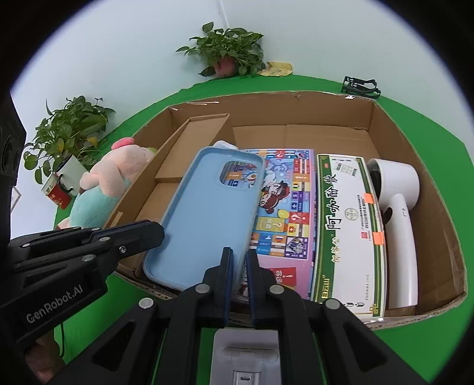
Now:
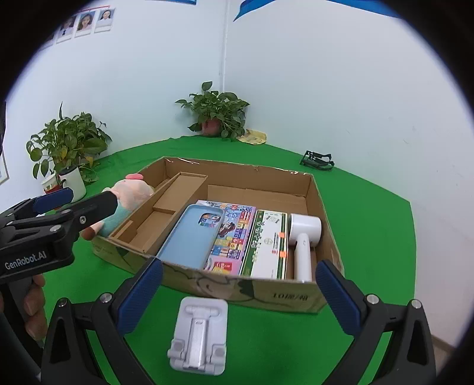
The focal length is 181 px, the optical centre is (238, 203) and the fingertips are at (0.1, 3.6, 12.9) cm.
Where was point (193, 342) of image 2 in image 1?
out of view
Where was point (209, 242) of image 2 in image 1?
[248, 224]
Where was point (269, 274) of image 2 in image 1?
[363, 284]
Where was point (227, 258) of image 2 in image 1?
[286, 259]
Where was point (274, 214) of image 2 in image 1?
[345, 159]
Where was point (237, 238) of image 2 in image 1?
[297, 211]
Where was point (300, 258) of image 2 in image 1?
[401, 241]
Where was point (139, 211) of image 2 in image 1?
[131, 193]
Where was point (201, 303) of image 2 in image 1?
[247, 341]
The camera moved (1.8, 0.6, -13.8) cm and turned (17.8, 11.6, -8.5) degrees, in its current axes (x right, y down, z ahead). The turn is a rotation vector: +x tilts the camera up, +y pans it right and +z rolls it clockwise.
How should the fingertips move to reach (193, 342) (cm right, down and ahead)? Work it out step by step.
Same point in image 1: out of view, so can't triangulate
Depth ≈ 15.7 cm
Right of the camera ≈ -5.2 cm
Down from the camera ≈ 15.8 cm
Offset = (right, down, depth) - fingertips = (-5.2, 15.8, 15.7) - (0.1, 3.6, 12.9) = (-5.3, 12.2, 2.8) cm
Would closing now pinch that exact spot? no
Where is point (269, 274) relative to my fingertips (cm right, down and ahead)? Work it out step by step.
Same point in image 1: (363, 284)
Lens distortion: too large to triangulate
Depth ≈ 22.8 cm
Right of the camera ≈ 4.1 cm
Down from the camera ≈ 9.4 cm
Offset = (right, down, depth) - fingertips = (4.1, 9.4, 22.8) - (0.1, 3.6, 12.9) = (4.0, 5.8, 9.9) cm
Would closing now pinch that exact spot? no
